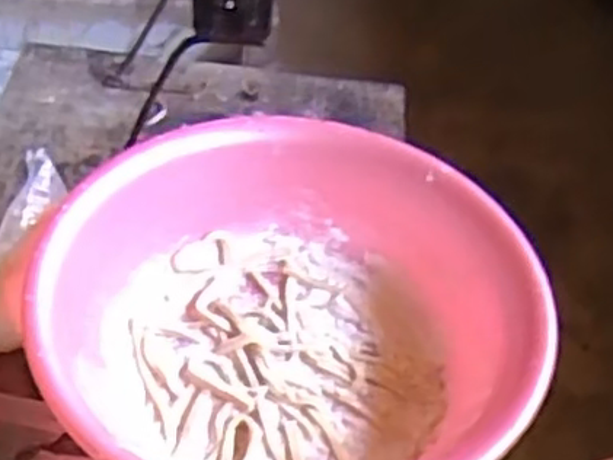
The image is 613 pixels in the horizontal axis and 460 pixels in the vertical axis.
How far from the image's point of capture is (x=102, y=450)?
610 millimetres

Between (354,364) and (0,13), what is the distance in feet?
6.38

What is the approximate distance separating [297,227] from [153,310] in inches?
6.76

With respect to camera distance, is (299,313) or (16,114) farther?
(16,114)

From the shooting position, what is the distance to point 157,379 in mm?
782

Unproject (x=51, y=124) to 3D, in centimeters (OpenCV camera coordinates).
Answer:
(-29.7, -12.4, 103.0)

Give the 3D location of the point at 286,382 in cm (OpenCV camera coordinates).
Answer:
(-1.8, 13.5, 78.7)

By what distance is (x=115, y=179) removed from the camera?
820 mm

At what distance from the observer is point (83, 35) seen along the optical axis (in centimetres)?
248.4

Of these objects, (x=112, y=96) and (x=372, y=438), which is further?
(x=112, y=96)

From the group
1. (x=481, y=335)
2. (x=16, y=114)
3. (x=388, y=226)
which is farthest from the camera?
(x=16, y=114)

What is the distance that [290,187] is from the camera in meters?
0.89

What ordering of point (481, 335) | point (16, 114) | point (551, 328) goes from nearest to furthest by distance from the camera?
point (551, 328) → point (481, 335) → point (16, 114)

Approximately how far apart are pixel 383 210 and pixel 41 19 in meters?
1.82

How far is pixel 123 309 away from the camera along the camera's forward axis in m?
0.81

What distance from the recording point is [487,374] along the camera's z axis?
73.8 cm

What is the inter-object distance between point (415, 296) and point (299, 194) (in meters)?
0.15

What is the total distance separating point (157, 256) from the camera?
2.841 feet

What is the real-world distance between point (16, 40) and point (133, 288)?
182.8cm

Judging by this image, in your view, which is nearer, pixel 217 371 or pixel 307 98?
pixel 217 371

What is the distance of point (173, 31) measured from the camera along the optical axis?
97.62 inches

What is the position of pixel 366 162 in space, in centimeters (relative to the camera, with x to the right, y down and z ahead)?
(5.7, -6.5, 88.0)

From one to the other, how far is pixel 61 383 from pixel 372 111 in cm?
58.6
